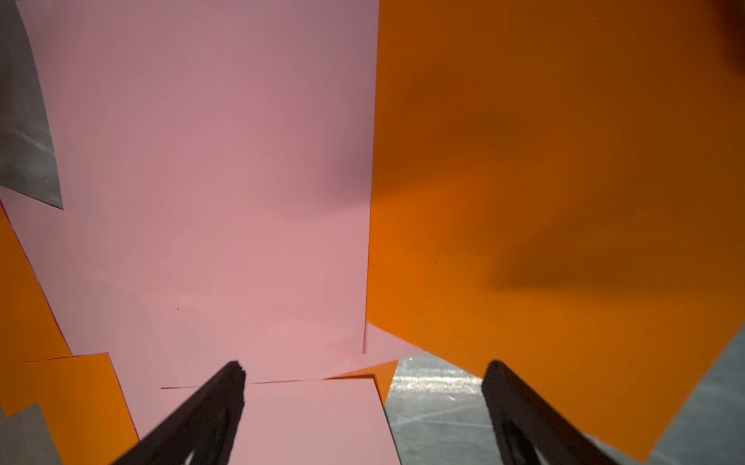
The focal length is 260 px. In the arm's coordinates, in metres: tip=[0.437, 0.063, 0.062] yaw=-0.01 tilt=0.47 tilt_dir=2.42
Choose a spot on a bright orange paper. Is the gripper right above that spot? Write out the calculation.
Bright orange paper: at (557, 229)
Spot straight below the gripper: (400, 310)
Gap right in the picture ≈ 0.068 m
Gap up in the picture ≈ 0.047 m
Picture right, in the arm's axes = (cos(yaw), sin(yaw)) = (cos(-0.01), sin(-0.01)) = (1.000, -0.010)
Picture up, in the arm's axes = (-sin(yaw), cos(yaw)) = (0.010, 1.000)
Move = gap right * picture right + gap up * picture up = 0.068 * (1.000, -0.010) + 0.047 * (0.010, 1.000) = (0.068, 0.046) m
Goal = tip + move = (0.437, 0.063) + (0.068, 0.046) = (0.505, 0.109) m
Length of the move = sqrt(0.068^2 + 0.046^2) = 0.082 m
Lined up (within 0.02 m)? 0.082 >= 0.02, so no
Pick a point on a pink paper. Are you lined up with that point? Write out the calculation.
Pink paper: at (306, 422)
Spot straight below the gripper: (400, 310)
Gap right in the picture ≈ -0.064 m
Gap up in the picture ≈ -0.090 m
Picture right, in the arm's axes = (cos(yaw), sin(yaw)) = (cos(-0.01), sin(-0.01)) = (1.000, -0.010)
Picture up, in the arm's axes = (-sin(yaw), cos(yaw)) = (0.010, 1.000)
Move = gap right * picture right + gap up * picture up = -0.064 * (1.000, -0.010) + (-0.090) * (0.010, 1.000) = (-0.065, -0.089) m
Goal = tip + move = (0.437, 0.063) + (-0.065, -0.089) = (0.372, -0.026) m
Length of the move = sqrt((-0.065)^2 + (-0.089)^2) = 0.110 m
Lined up (within 0.02 m)? 0.110 >= 0.02, so no
